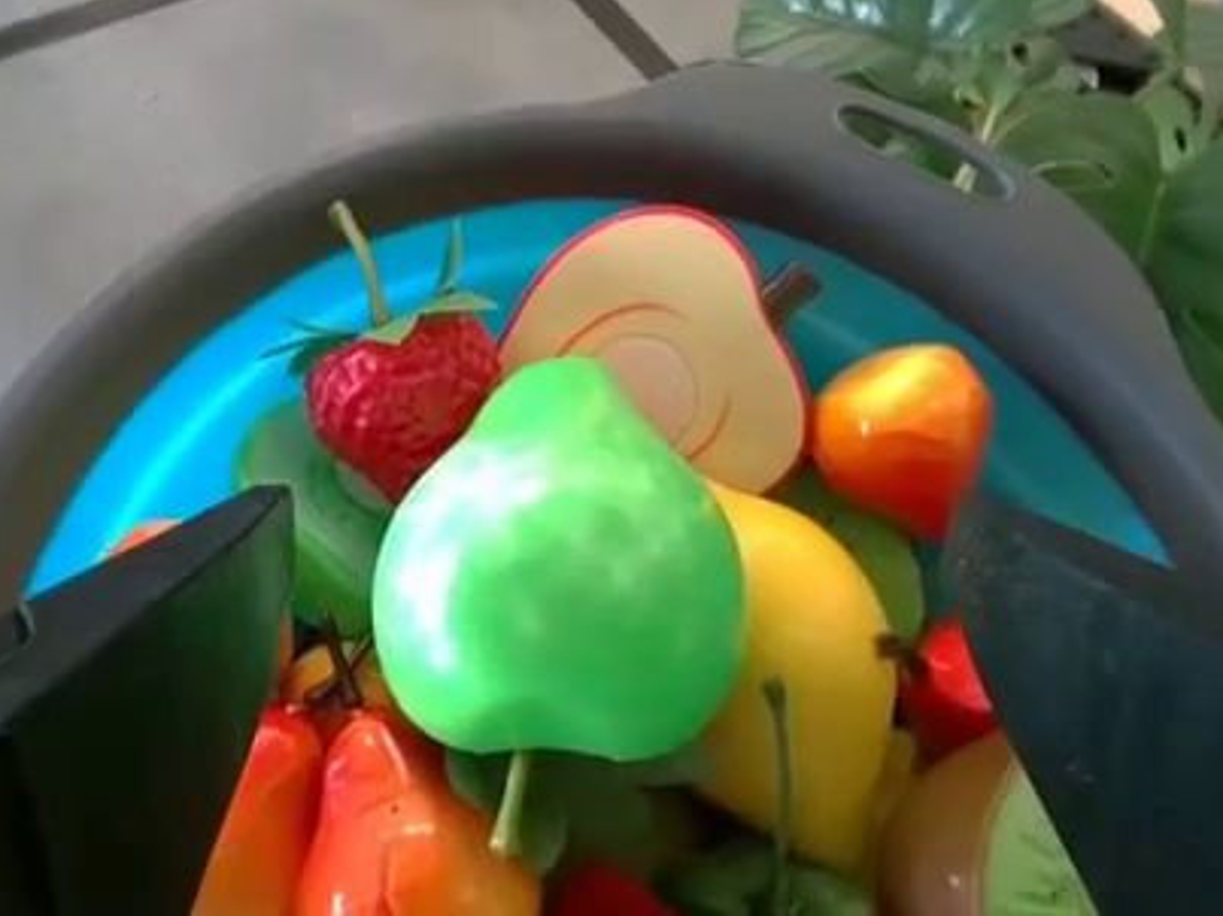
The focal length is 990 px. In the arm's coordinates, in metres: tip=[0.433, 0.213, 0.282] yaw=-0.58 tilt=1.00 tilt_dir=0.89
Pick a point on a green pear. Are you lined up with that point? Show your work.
Green pear: pixel (553, 580)
Spot straight below the gripper: (607, 574)
Offset right in the image ≈ -0.005 m
Offset up in the image ≈ -0.001 m
Image right, in the arm's axes = (cos(yaw), sin(yaw)) = (cos(-0.58), sin(-0.58)) = (0.836, -0.548)
Image up, in the arm's axes = (-sin(yaw), cos(yaw)) = (0.548, 0.836)
Move = offset right · image right + offset up · image up = -0.005 · (0.836, -0.548) + (-0.001) · (0.548, 0.836) = (-0.005, 0.002) m
Goal = tip + move = (0.433, 0.213) + (-0.005, 0.002) = (0.428, 0.215) m
Distance to move = √((-0.005)² + 0.002²) = 0.005 m
Lined up (within 0.02 m)? 0.005 < 0.02, so yes
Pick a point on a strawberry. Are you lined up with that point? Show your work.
Strawberry: pixel (405, 395)
Spot straight below the gripper: (607, 574)
Offset right in the image ≈ -0.025 m
Offset up in the image ≈ 0.038 m
Image right, in the arm's axes = (cos(yaw), sin(yaw)) = (cos(-0.58), sin(-0.58)) = (0.836, -0.548)
Image up, in the arm's axes = (-sin(yaw), cos(yaw)) = (0.548, 0.836)
Move = offset right · image right + offset up · image up = -0.025 · (0.836, -0.548) + 0.038 · (0.548, 0.836) = (0.000, 0.045) m
Goal = tip + move = (0.433, 0.213) + (0.000, 0.045) = (0.433, 0.258) m
Distance to move = √(0.000² + 0.045²) = 0.045 m
Lined up (within 0.02 m)? 0.045 ≥ 0.02, so no
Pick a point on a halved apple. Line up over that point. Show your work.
Halved apple: pixel (669, 368)
Spot straight below the gripper: (607, 574)
Offset right in the image ≈ 0.020 m
Offset up in the image ≈ 0.053 m
Image right, in the arm's axes = (cos(yaw), sin(yaw)) = (cos(-0.58), sin(-0.58)) = (0.836, -0.548)
Image up, in the arm's axes = (-sin(yaw), cos(yaw)) = (0.548, 0.836)
Move = offset right · image right + offset up · image up = 0.020 · (0.836, -0.548) + 0.053 · (0.548, 0.836) = (0.046, 0.033) m
Goal = tip + move = (0.433, 0.213) + (0.046, 0.033) = (0.479, 0.246) m
Distance to move = √(0.046² + 0.033²) = 0.057 m
Lined up before the move (within 0.02 m)? 0.057 ≥ 0.02, so no
